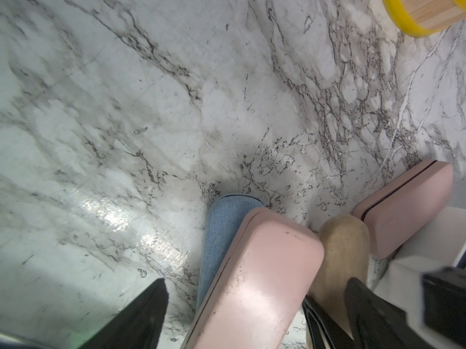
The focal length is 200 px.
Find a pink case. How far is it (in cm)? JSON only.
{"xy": [270, 265], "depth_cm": 13.6}
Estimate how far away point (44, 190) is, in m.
0.145
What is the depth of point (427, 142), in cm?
29.4
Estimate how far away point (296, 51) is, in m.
0.195
